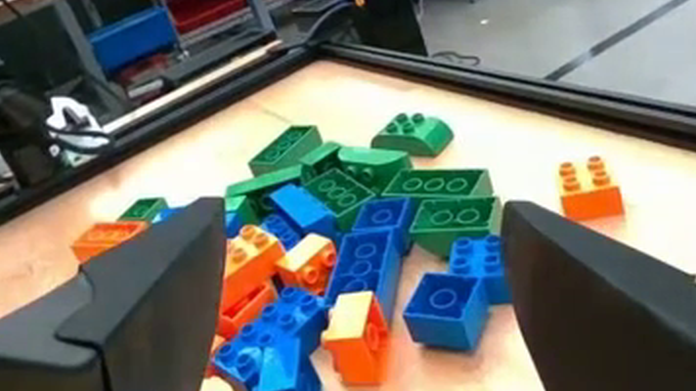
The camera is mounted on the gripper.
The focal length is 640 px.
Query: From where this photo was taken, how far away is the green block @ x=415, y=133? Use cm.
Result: 49.8 cm
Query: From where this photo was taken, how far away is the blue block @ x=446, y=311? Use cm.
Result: 30.9 cm
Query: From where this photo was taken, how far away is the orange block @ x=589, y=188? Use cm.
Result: 35.9 cm
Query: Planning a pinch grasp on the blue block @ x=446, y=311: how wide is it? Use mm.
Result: 38 mm
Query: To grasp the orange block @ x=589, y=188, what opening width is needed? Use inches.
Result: 1.2 in
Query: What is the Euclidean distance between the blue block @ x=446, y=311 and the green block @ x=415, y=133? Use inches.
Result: 8.1 in
